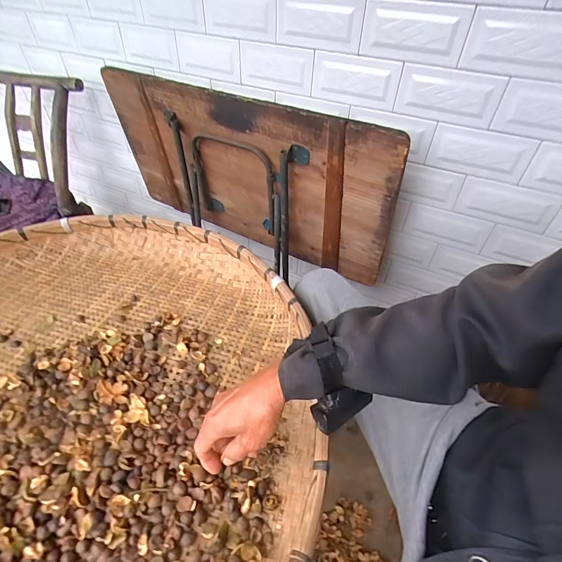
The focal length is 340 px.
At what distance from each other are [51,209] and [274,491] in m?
1.136

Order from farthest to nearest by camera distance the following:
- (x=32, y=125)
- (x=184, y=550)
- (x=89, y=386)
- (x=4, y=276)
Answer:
(x=32, y=125) > (x=4, y=276) > (x=89, y=386) > (x=184, y=550)

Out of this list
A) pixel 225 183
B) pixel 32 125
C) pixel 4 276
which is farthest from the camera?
pixel 32 125

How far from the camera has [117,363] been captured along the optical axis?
562 millimetres

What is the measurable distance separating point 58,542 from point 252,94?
1.046 metres

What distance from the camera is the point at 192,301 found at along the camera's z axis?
0.684 meters

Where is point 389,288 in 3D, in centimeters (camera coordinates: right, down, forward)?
(34.5, 2.4, 109.6)

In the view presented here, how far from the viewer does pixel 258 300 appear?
0.676 meters

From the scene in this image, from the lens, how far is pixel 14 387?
526 millimetres

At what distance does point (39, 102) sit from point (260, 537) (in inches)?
53.34

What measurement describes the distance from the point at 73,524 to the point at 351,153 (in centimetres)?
76.1

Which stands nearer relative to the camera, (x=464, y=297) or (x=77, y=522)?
(x=464, y=297)

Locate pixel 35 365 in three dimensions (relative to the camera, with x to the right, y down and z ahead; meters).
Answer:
(-0.405, 0.139, 0.568)

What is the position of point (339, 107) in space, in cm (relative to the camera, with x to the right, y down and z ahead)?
(14.8, -43.6, 86.7)

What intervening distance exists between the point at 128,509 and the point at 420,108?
2.985 ft

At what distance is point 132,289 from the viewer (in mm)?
706

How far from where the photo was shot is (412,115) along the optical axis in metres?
0.808

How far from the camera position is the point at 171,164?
1106 millimetres

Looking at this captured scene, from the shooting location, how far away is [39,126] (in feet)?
3.685

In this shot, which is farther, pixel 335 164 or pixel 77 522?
pixel 335 164

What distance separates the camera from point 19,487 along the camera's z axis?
0.437 m

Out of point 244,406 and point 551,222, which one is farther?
point 551,222

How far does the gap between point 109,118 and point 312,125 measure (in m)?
0.927
